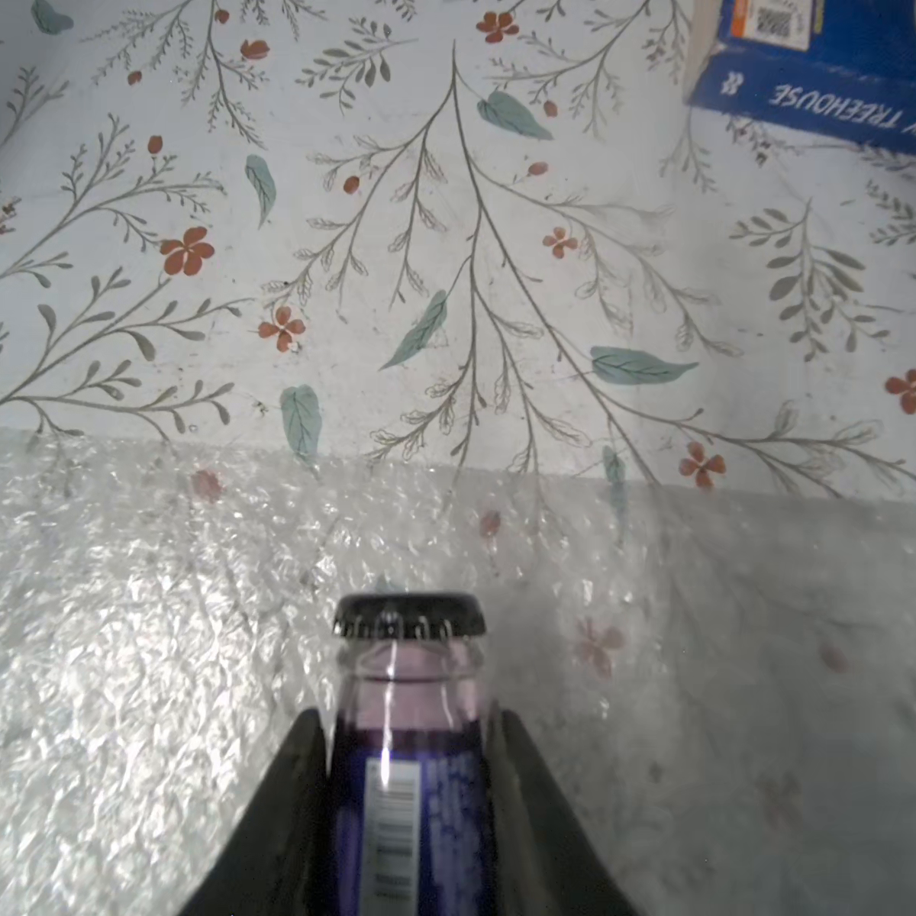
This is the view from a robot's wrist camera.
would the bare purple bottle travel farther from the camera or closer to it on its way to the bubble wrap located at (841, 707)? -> Farther.
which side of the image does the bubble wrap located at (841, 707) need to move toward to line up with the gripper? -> Left.
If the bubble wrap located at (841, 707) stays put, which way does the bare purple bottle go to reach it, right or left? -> Right.
